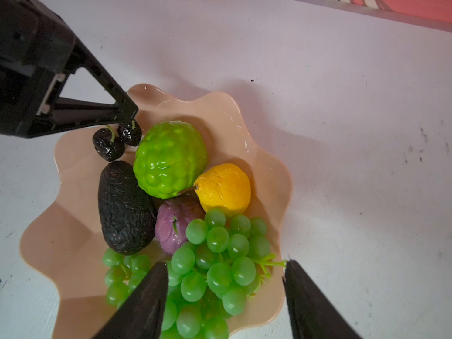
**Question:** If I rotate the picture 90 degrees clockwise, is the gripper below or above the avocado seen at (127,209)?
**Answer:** below

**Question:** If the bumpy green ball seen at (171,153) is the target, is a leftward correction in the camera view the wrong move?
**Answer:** no

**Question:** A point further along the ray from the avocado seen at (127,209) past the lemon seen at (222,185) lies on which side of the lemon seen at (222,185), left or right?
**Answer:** right

